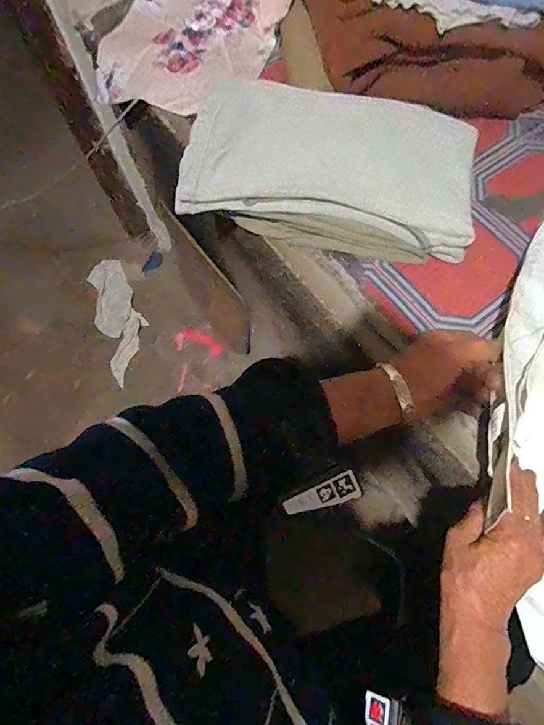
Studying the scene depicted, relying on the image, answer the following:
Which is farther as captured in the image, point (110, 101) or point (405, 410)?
point (110, 101)

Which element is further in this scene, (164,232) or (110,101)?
(164,232)

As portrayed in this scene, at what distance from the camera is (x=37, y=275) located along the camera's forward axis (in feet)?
3.765

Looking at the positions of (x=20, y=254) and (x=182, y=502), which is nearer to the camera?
(x=182, y=502)

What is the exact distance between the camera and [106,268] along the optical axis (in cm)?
120.3

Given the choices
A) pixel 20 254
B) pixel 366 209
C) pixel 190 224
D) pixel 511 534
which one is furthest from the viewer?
pixel 20 254

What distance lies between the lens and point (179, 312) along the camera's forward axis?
3.738 feet

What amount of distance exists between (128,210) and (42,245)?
0.766 feet

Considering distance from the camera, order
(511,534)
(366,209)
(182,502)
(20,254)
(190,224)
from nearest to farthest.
1. (182,502)
2. (511,534)
3. (366,209)
4. (190,224)
5. (20,254)

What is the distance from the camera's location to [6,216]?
0.942 metres

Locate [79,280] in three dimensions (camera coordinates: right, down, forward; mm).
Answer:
(-540, -229, 1206)

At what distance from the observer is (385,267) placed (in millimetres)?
501

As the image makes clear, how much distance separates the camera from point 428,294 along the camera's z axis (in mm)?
494

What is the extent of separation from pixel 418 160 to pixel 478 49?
0.172m

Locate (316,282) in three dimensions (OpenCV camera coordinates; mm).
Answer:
(53, -94, 509)

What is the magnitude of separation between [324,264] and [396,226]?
9.0 centimetres

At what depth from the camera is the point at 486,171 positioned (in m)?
0.570

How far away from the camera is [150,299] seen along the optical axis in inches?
45.63

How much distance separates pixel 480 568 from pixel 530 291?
284 mm

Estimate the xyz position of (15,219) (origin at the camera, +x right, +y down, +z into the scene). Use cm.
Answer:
(-58.0, -32.3, 97.5)

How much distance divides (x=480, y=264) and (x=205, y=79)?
1.509 feet

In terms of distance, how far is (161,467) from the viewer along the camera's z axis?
31.9 cm

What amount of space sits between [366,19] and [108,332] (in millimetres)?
883
